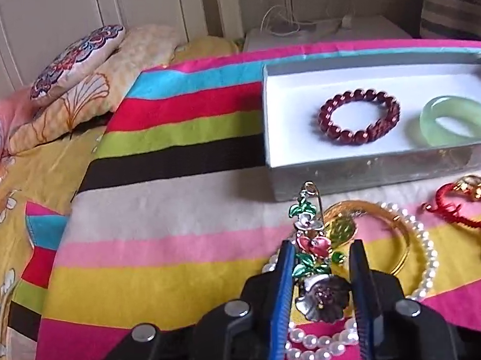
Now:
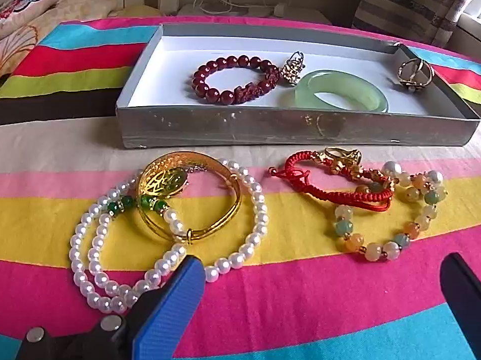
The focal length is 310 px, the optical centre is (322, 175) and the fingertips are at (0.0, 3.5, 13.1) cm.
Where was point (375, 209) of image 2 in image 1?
out of view
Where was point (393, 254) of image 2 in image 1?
out of view
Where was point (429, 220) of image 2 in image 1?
out of view
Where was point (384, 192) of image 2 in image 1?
out of view
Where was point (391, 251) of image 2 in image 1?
out of view
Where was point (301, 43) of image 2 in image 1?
[401, 66]
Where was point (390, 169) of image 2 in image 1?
out of view
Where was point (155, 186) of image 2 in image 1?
[326, 238]
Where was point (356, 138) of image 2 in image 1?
out of view
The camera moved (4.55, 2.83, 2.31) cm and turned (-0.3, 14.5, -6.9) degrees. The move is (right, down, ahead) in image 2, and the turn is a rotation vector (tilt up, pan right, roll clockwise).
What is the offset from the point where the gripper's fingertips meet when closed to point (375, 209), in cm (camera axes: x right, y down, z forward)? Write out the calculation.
In image 1: out of view, so can't triangulate
Estimated depth ≈ 17.9 cm
Right of the camera = (x - centre x) × depth / focal length = (375 - 322) × 17.9 / 310 = 3.1 cm
Down from the camera = (y - centre y) × depth / focal length = (209 - 175) × 17.9 / 310 = 2.0 cm
Offset = (right, down, depth) - fingertips = (3.1, 2.0, 17.9) - (0.0, 3.5, 13.1) = (3.1, -1.5, 4.8) cm
Between the fingers? no
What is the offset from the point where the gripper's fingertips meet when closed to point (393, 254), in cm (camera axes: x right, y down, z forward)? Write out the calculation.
In image 1: out of view, so can't triangulate
Estimated depth ≈ 15.9 cm
Right of the camera ≈ 3.8 cm
Down from the camera ≈ 4.2 cm
Offset = (right, down, depth) - fingertips = (3.8, 4.2, 15.9) - (0.0, 3.5, 13.1) = (3.8, 0.7, 2.8) cm
Between the fingers? no
